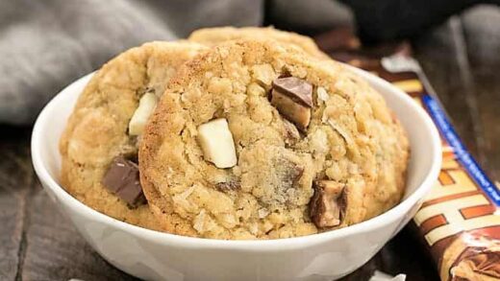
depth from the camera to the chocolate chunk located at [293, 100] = 0.41m
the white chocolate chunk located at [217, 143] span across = 0.01m
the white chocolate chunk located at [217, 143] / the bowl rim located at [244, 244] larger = the bowl rim
